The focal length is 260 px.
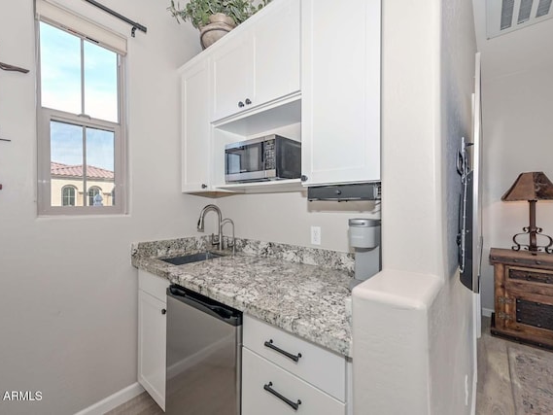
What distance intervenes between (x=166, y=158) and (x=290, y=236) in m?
1.13

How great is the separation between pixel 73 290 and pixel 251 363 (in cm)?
124

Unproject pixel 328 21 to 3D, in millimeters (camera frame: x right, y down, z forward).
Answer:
(244, -857, 1192)

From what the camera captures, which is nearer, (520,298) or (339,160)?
(339,160)

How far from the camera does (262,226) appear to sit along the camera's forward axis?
80.5 inches

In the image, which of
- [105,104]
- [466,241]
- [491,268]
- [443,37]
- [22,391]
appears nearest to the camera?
[443,37]

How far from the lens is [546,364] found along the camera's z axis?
2074 mm

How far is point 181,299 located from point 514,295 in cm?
297

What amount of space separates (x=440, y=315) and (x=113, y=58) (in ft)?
7.67

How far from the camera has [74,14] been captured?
1591 mm

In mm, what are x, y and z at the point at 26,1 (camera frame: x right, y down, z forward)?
(-1333, -1102, 1422)

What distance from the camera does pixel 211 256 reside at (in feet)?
7.08

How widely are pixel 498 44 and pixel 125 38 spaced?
3006 mm

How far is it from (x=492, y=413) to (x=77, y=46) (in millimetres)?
3535

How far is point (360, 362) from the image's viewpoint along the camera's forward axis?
695 mm

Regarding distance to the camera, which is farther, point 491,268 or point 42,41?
point 491,268

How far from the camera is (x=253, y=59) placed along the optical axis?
153cm

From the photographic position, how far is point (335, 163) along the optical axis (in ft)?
3.93

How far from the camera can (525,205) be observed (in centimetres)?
272

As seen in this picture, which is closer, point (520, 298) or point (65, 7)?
point (65, 7)

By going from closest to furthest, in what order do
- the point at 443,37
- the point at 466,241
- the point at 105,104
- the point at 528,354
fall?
the point at 443,37, the point at 466,241, the point at 105,104, the point at 528,354

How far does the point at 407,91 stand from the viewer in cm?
77

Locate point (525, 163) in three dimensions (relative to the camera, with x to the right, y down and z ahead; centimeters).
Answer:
(268, -47, 272)
